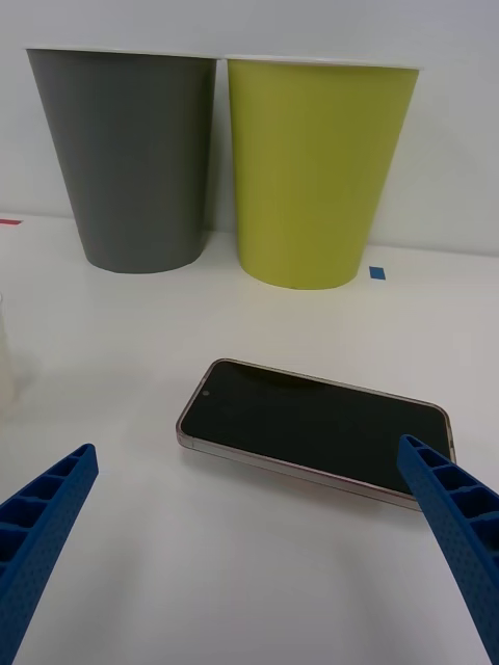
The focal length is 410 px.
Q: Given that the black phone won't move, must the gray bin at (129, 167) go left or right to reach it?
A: right
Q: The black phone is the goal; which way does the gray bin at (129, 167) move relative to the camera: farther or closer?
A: closer
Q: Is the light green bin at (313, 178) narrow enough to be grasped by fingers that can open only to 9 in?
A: yes
